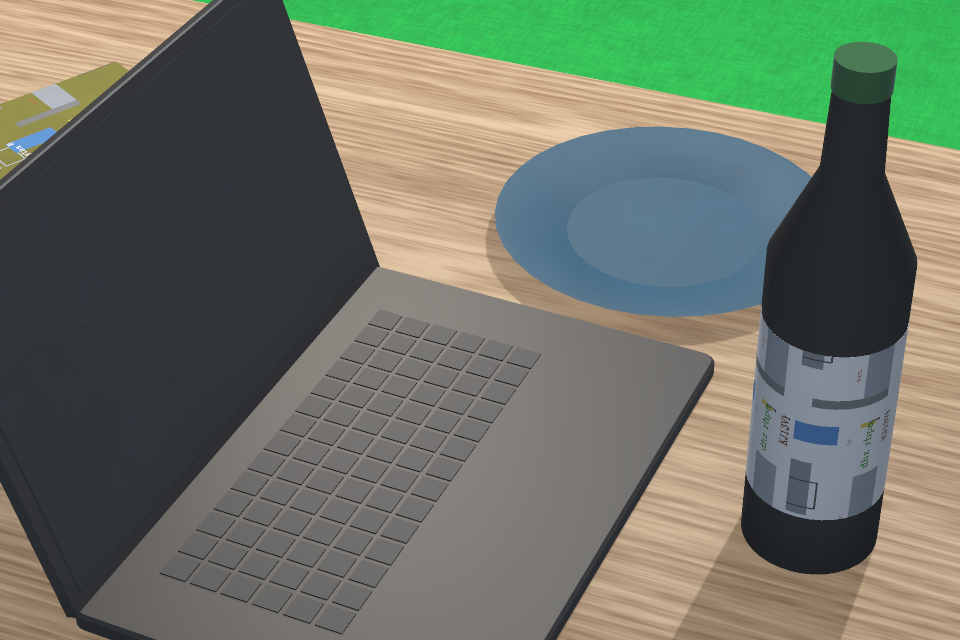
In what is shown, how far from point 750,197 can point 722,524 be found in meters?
0.33

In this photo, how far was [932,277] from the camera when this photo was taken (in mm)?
1361

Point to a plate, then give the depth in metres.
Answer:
(649, 219), 1.410 metres

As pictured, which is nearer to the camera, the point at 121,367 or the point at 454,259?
the point at 121,367

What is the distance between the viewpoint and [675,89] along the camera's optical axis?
310.9cm

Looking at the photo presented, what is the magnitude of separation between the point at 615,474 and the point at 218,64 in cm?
33.1

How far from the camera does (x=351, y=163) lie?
1.48 m

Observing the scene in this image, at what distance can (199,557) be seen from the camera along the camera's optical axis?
1.13m

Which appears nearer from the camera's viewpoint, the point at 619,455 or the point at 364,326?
the point at 619,455

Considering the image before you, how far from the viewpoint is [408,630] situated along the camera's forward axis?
1087 millimetres

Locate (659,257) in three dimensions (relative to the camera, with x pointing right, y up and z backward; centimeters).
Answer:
(11.9, 4.1, -137.4)

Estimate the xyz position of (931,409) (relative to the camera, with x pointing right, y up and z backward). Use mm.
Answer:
(272, -54, -1251)

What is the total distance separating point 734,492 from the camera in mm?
1192

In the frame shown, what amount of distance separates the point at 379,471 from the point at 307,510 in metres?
0.05

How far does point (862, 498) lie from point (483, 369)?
0.26 meters

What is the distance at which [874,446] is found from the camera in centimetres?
109.2

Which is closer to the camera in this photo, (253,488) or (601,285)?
(253,488)

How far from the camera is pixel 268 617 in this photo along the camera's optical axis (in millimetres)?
1095
